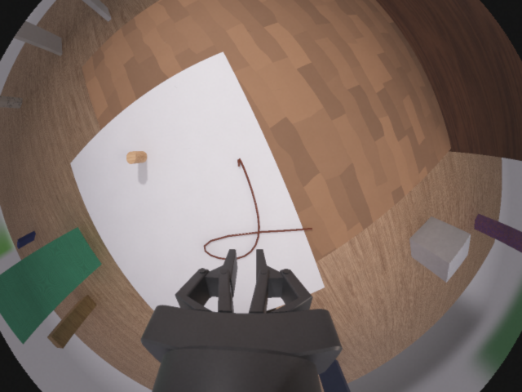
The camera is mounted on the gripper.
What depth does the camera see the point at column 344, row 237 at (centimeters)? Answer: 35.3
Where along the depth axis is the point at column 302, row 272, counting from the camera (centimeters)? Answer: 36.3
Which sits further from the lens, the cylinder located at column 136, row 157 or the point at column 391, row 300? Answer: point at column 391, row 300
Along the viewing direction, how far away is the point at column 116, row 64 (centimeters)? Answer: 23.6
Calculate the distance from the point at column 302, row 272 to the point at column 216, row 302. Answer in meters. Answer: 0.213
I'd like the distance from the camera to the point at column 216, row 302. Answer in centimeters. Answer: 37.0
